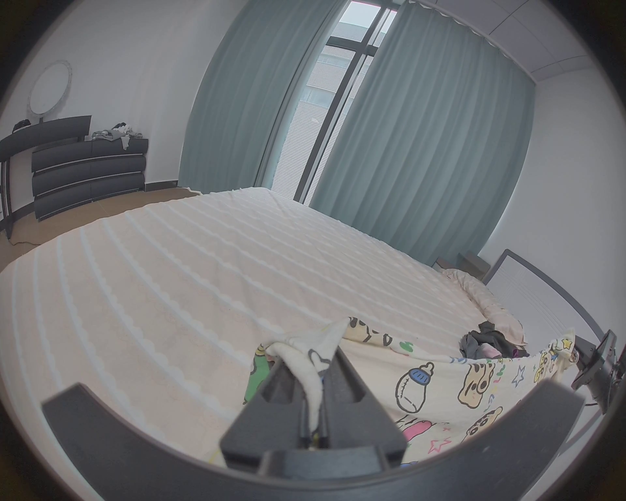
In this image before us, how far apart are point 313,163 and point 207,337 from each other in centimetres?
148.1

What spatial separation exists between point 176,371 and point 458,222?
6.182 ft

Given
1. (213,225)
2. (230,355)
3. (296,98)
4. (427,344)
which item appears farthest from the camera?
(296,98)

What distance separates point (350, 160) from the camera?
1228 millimetres

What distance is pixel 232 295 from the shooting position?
0.986 ft

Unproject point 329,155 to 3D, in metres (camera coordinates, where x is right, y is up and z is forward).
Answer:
(0.139, 0.770, 1.259)

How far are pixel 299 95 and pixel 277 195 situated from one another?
95.2 centimetres

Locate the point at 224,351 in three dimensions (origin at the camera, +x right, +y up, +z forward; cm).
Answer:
(-12.7, -14.6, 20.5)

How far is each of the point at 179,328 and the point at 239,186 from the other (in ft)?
5.24

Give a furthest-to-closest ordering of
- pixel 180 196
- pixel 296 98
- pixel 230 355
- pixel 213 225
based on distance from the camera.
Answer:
1. pixel 180 196
2. pixel 296 98
3. pixel 213 225
4. pixel 230 355

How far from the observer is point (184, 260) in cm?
31.6

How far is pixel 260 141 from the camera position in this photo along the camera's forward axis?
1.31m

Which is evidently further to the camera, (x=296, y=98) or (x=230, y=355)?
(x=296, y=98)

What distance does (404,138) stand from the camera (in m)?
1.06

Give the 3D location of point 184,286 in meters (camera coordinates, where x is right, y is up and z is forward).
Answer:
(-0.239, -0.067, 0.266)

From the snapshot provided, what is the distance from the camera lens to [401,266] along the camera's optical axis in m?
0.81

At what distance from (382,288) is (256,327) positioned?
1.449 ft

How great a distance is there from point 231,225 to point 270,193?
61.4 centimetres

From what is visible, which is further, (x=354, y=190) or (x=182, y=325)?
(x=354, y=190)

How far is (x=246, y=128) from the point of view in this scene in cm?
129.4

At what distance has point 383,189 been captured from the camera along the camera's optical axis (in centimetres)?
124.6

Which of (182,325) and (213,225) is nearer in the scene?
(182,325)

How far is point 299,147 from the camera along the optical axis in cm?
136.2
